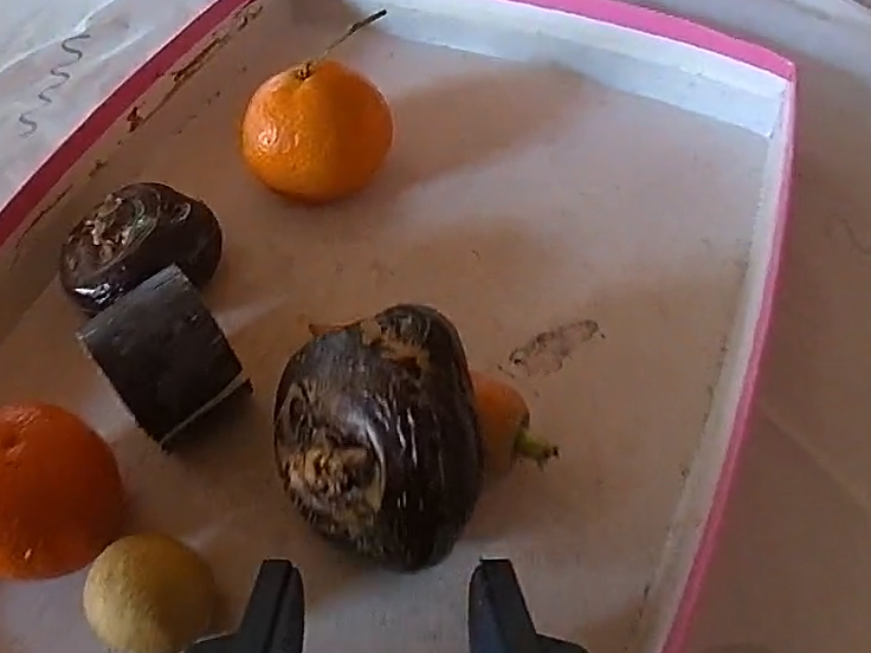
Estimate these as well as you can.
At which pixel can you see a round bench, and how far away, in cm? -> Not visible
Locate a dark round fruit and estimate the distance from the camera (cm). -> (x=141, y=245), 16.8 centimeters
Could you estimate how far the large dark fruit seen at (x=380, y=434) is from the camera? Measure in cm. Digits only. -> 12.3
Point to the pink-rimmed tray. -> (x=776, y=225)
